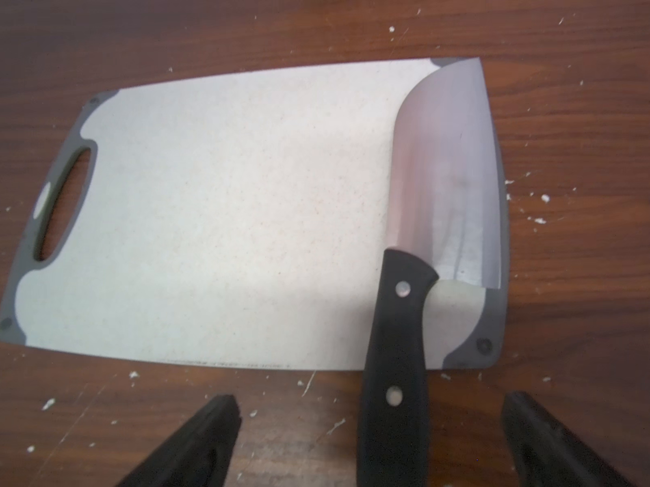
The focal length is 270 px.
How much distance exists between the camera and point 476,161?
0.173 meters

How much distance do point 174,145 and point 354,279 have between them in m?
0.193

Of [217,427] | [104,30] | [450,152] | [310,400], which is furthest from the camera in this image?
[104,30]

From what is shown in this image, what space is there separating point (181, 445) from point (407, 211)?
0.500ft

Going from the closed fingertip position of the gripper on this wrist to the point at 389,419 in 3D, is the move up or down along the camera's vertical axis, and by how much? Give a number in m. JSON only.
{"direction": "down", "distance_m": 0.030}

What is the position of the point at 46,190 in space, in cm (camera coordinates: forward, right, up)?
(27.0, -23.6, 4.3)

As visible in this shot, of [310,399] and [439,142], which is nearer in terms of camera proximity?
[310,399]

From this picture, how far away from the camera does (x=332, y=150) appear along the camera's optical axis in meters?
0.209

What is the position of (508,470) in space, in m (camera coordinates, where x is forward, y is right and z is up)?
(0.125, 0.092, -0.106)

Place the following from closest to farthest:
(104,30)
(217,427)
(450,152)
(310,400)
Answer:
(217,427)
(310,400)
(450,152)
(104,30)

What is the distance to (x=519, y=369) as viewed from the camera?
0.136 metres

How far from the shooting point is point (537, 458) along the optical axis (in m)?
0.064

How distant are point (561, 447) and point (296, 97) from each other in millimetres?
253

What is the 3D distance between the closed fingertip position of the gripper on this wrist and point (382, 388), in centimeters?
4.9

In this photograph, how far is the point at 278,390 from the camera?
0.167 meters

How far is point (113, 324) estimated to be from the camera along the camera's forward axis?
0.209 meters

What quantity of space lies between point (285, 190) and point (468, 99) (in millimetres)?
149

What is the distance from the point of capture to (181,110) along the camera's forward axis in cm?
26.4

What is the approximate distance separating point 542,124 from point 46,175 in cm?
41.2

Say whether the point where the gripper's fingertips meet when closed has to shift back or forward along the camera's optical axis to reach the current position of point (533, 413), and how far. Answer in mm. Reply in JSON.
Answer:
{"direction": "back", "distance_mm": 27}

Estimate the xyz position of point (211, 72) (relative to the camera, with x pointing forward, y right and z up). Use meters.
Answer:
(0.277, -0.106, 0.152)

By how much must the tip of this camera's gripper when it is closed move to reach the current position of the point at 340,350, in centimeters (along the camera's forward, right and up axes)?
(6.9, -0.3, -0.9)

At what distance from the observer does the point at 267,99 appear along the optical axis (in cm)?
24.3

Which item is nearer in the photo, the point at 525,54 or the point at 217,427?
the point at 217,427

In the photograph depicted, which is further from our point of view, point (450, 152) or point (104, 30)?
point (104, 30)

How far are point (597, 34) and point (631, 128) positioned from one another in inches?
3.33

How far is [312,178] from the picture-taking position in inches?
8.07
